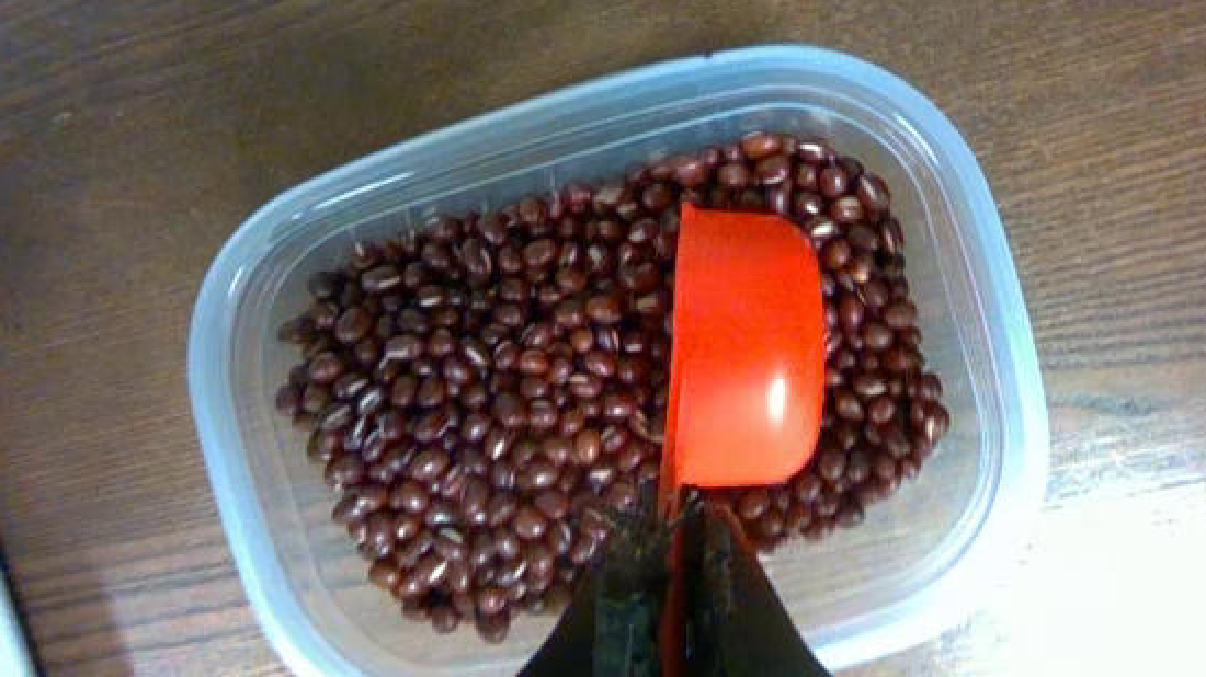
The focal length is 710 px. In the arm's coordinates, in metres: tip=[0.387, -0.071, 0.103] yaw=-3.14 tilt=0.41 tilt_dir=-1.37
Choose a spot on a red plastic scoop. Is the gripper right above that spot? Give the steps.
Red plastic scoop: at (746, 351)
Spot straight below the gripper: (706, 462)
Offset right in the image ≈ 0.007 m
Offset up in the image ≈ 0.022 m
Image right, in the arm's axes = (cos(yaw), sin(yaw)) = (cos(-3.14), sin(-3.14)) = (-1.000, -0.002)
Image up, in the arm's axes = (-sin(yaw), cos(yaw)) = (0.002, -1.000)
Move = offset right × image right + offset up × image up = 0.007 × (-1.000, -0.002) + 0.022 × (0.002, -1.000) = (-0.007, -0.022) m
Target = tip + move = (0.387, -0.071) + (-0.007, -0.022) = (0.380, -0.093) m
Distance to move = √((-0.007)² + (-0.022)²) = 0.023 m
Lined up (within 0.02 m)? 0.023 ≥ 0.02, so no
